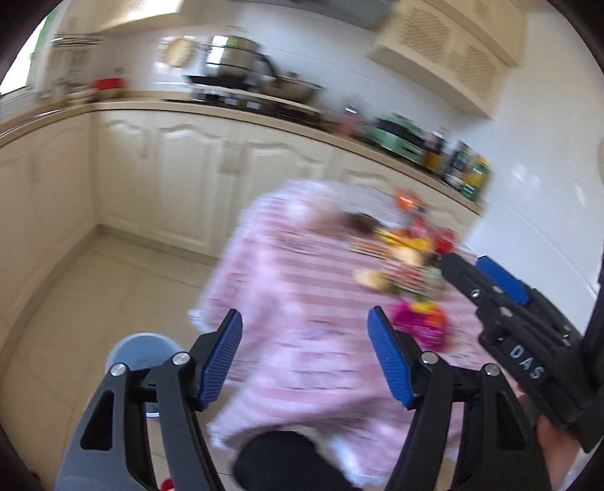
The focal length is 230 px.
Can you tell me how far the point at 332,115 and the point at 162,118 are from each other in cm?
93.4

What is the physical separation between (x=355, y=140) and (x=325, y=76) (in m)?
0.460

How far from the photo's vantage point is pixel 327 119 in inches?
48.13

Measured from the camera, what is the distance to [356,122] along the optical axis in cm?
119.7

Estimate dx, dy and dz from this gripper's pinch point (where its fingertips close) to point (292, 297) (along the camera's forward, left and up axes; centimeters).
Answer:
(7.8, 1.0, -0.6)

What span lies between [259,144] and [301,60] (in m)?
0.751

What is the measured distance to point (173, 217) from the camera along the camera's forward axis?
3.249 ft

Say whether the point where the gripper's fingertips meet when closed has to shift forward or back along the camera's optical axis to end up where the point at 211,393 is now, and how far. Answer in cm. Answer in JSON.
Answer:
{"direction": "back", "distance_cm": 6.6}

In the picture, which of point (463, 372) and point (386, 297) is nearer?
point (463, 372)

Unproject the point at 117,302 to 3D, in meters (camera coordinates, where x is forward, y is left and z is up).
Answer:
(0.788, 0.850, -0.225)

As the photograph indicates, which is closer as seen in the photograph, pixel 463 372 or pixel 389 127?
pixel 463 372

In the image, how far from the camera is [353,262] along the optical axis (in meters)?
0.288

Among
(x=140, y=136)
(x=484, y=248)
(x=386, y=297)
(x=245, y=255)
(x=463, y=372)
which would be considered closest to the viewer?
(x=463, y=372)

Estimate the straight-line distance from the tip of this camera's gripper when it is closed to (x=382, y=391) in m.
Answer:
0.099

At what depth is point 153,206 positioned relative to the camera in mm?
953

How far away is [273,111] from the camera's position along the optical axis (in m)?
0.980

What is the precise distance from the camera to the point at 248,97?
32.60 inches

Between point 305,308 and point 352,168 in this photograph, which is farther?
point 352,168

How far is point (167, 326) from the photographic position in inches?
32.16

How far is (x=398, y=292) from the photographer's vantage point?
260mm

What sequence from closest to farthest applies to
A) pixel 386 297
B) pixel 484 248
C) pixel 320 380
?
1. pixel 320 380
2. pixel 386 297
3. pixel 484 248

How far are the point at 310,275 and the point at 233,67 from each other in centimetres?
111.6

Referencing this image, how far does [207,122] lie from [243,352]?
0.840 meters

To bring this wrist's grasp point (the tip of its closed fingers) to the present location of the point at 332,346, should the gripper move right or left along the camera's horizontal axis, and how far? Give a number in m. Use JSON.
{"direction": "right", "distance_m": 0.023}

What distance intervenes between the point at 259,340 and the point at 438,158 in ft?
4.235

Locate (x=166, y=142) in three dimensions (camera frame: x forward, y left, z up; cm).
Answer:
(77.9, 58.4, 46.8)

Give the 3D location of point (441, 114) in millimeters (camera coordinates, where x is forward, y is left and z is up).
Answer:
(1151, -922, 928)
